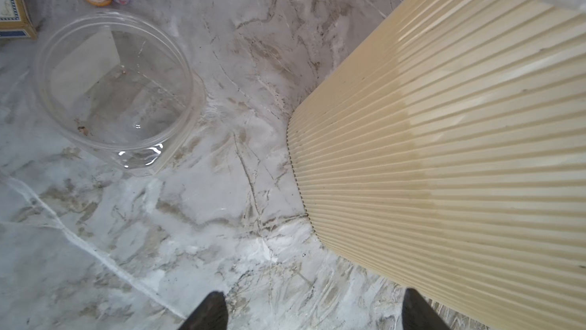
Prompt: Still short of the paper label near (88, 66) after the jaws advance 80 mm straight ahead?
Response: Yes.

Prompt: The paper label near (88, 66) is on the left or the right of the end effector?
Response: For the paper label near (88, 66), it's left.

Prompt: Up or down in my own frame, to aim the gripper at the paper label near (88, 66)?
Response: It's up.

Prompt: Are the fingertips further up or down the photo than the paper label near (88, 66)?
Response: The fingertips are further down in the photo.

